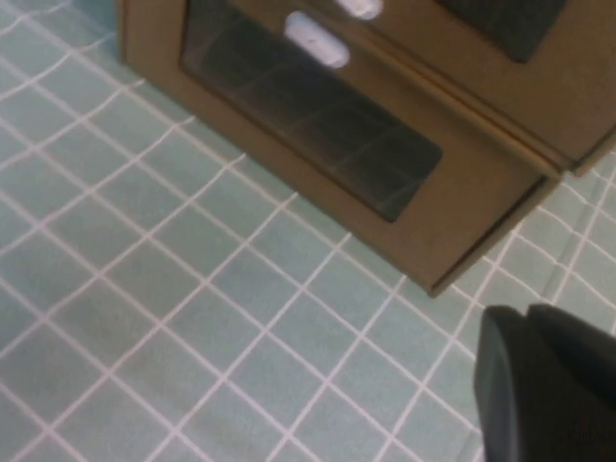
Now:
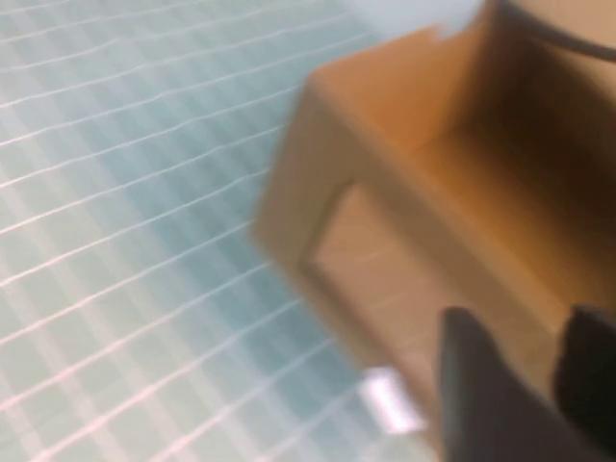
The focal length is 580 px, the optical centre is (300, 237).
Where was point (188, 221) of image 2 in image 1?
out of view
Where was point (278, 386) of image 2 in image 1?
[68, 225]
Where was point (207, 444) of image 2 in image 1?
out of view
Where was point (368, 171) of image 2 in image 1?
out of view
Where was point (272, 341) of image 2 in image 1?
[55, 170]
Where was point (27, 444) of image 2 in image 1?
out of view
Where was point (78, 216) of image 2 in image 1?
out of view
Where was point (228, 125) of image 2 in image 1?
out of view
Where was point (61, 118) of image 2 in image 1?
out of view
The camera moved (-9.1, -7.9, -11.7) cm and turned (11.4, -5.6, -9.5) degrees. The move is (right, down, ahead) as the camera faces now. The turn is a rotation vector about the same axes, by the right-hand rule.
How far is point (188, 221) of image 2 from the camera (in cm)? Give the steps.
Same point in image 1: out of view, so can't triangulate
Estimated depth ≈ 54.4 cm
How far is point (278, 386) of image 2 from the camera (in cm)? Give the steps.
Same point in image 1: (68, 225)
Lens distortion: small
Without the rotation = (68, 225) rotated by (-11.4, 5.6, 9.5) degrees = (125, 307)
Parallax in x = 125 - 278 = -153 px
Pixels from centre = 125 - 300 = -175 px
Depth = (focal length · move right - pixels from centre · move ahead) / parallax = (580 · (-9.1) - (-175) · (-11.7)) / (-153) = (-5278 - 2047.5) / (-153) = -7325.5 / (-153) = 47.9 cm
